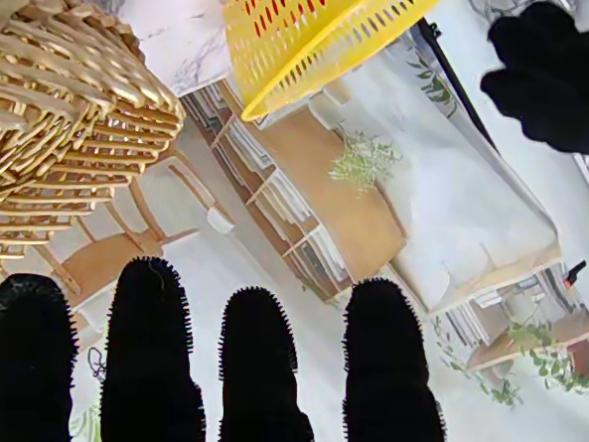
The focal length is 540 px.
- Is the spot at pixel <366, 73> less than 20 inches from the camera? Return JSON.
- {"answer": false}
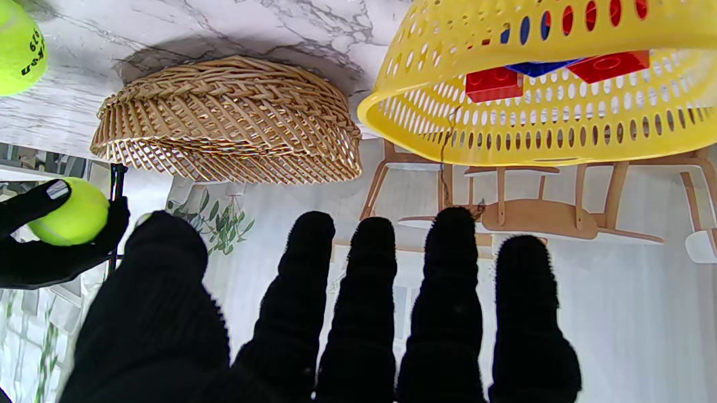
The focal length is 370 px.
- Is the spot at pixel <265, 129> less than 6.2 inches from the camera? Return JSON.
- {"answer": false}
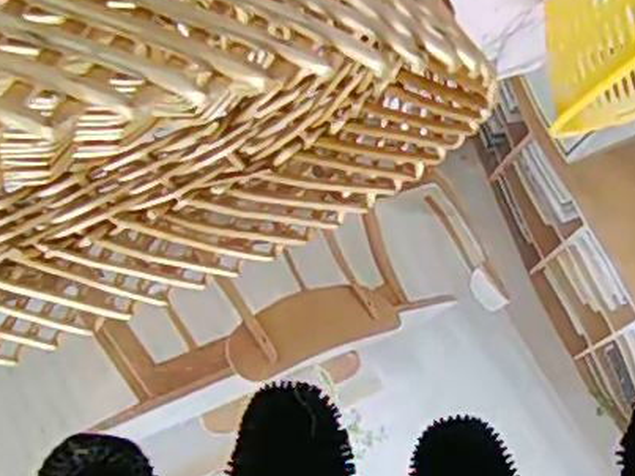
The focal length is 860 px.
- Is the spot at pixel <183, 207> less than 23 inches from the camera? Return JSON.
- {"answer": true}
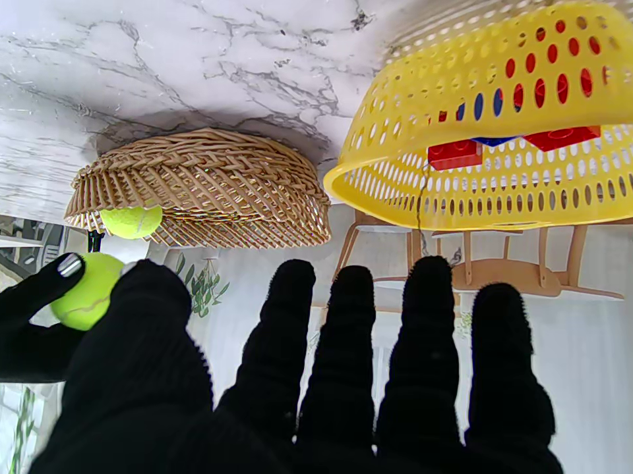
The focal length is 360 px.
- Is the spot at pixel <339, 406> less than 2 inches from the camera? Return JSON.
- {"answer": false}
